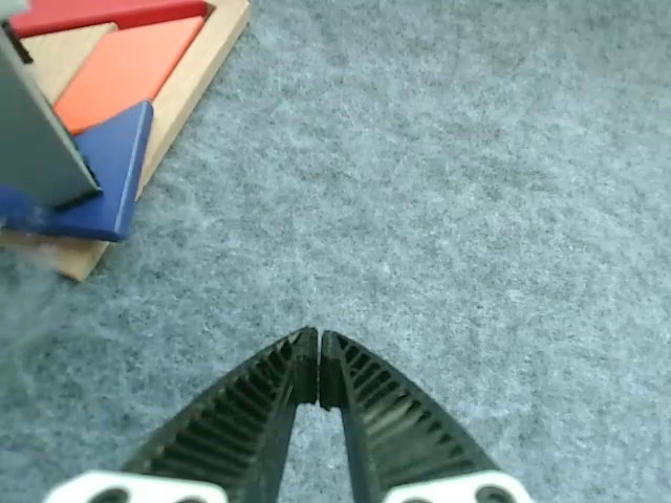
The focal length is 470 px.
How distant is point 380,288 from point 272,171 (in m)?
0.06

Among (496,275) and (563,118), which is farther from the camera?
(563,118)

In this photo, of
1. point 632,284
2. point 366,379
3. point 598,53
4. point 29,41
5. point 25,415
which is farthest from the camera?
point 598,53

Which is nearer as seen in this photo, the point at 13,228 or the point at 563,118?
the point at 13,228

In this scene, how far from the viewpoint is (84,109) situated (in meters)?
0.15

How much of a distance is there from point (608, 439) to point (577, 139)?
11.7cm

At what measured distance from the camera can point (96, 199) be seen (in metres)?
0.14

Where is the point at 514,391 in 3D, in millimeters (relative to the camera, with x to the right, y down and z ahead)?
(56, 47, 160)

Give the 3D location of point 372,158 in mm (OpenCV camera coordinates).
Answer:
(9, -35, 179)

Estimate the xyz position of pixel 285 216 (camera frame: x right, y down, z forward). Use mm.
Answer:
(-22, -12, 165)

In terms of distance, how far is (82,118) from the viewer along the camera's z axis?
0.15 metres

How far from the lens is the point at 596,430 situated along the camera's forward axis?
0.528 feet

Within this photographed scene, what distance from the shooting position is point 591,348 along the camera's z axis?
170mm

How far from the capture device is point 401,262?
0.550 ft

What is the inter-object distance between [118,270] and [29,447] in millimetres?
54

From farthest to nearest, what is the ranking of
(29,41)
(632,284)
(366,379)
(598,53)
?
(598,53) > (632,284) > (29,41) > (366,379)

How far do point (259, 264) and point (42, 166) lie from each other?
2.61 inches

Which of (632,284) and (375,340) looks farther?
(632,284)

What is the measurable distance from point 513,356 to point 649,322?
0.06 meters

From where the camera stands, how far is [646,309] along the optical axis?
180 millimetres

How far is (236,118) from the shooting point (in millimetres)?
174

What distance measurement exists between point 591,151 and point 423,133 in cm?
7.4

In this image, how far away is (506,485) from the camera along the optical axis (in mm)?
74
